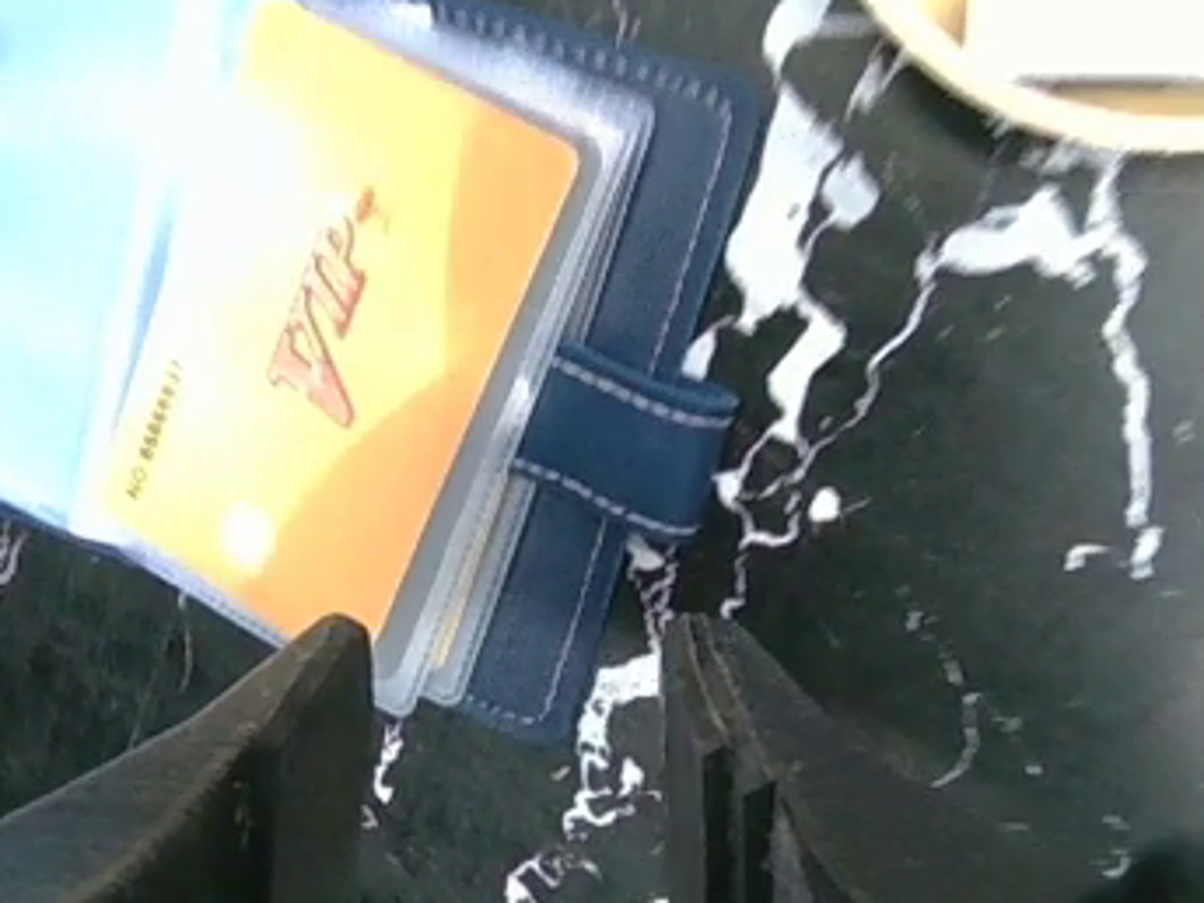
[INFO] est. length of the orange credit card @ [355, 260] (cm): 8
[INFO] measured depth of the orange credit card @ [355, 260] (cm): 19
